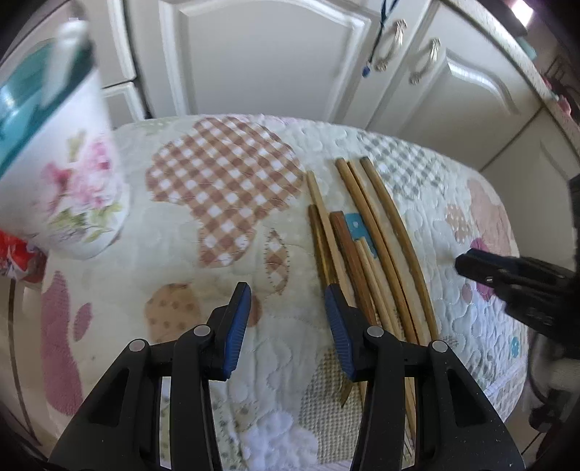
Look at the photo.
Estimate depth: the point at x=129, y=91. Use cm. Reply in plain English.
Answer:
The picture puts the point at x=129, y=91 at a depth of 24.5 cm.
How far back from the lens is the point at x=127, y=96? Use cm. Reply in plain English.
Answer:
In camera coordinates, the point at x=127, y=96 has a depth of 25.0 cm.
Are the camera and the point at x=360, y=166 more than 10 cm apart? Yes or no?
Answer:
Yes
The point at x=336, y=133 — depth? Use cm. Reply in plain English.
Answer:
The point at x=336, y=133 sits 20.8 cm from the camera.
Is the point at x=456, y=218 or the point at x=118, y=206 the nearer one? Reply in plain English.
Answer:
Comparing the point at x=456, y=218 and the point at x=118, y=206, the smaller distance from the camera belongs to the point at x=118, y=206.
What's the depth to the point at x=222, y=231? Use cm. Reply in plain English.
Answer:
By my estimate, the point at x=222, y=231 is 15.1 cm from the camera.
How far are the point at x=222, y=231 and the point at x=118, y=206 from each other? Use cm. Reply in plain English.
Answer:
Between the point at x=222, y=231 and the point at x=118, y=206, the distance is 8.3 cm.
